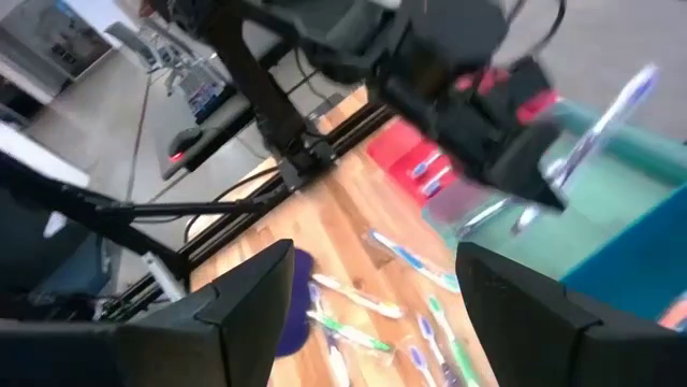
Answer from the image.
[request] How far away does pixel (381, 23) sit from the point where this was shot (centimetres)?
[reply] About 31.3 centimetres from the camera.
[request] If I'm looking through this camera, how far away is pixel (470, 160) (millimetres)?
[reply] 311 millimetres, roughly.
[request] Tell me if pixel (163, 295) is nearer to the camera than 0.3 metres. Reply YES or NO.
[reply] NO
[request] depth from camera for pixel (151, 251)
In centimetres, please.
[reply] 71.1 centimetres or so.
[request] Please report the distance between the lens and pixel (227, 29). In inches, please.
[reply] Pixel (227, 29) sits about 18.6 inches away.
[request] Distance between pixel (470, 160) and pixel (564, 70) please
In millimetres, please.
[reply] Straight line: 1787 millimetres.
